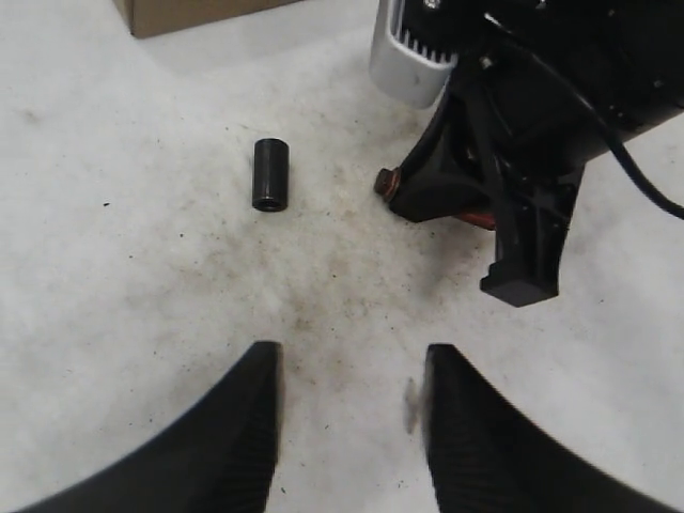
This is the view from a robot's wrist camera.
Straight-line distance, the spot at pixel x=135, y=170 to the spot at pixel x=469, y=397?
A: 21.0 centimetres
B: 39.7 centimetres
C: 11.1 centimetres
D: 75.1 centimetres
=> A
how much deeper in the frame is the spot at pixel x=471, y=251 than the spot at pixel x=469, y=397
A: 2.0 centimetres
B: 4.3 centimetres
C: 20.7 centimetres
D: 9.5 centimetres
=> C
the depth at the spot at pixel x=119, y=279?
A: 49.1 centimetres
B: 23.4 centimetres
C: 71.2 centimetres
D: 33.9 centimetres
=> B
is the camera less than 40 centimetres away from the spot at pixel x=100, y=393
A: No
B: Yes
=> B
